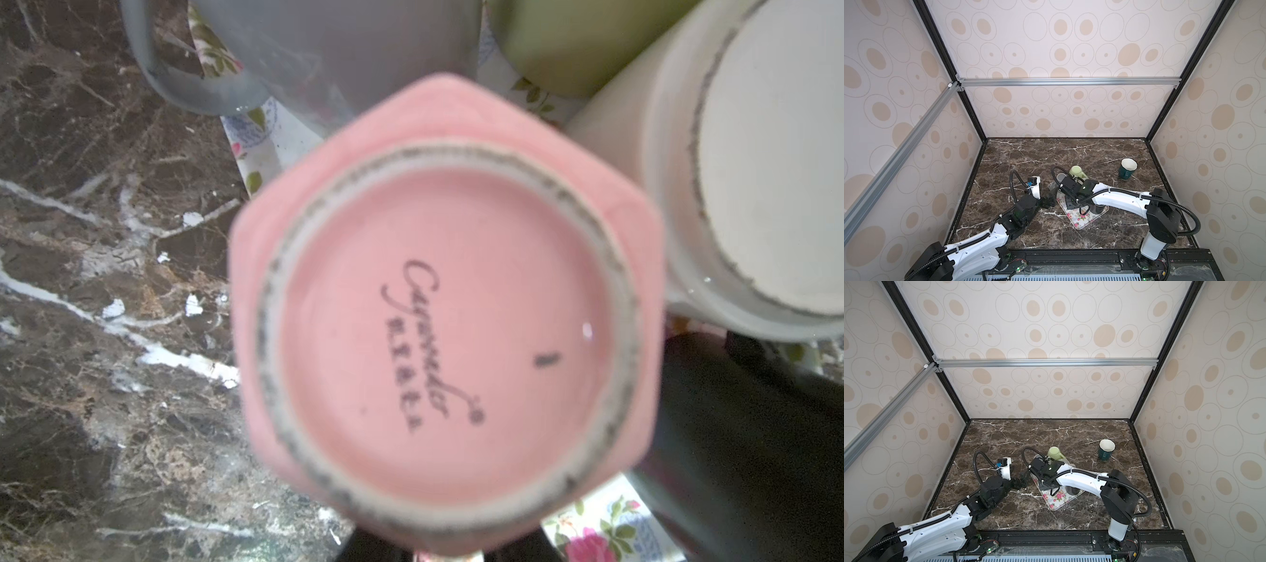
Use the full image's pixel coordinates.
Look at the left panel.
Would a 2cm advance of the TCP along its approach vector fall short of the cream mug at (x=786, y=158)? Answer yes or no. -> no
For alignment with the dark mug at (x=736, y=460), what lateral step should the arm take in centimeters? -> right 9.0cm
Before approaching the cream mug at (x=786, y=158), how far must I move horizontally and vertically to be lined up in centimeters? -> right 7.2cm, then up 7.7cm
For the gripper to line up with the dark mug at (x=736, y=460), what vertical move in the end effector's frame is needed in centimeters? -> down 0.7cm
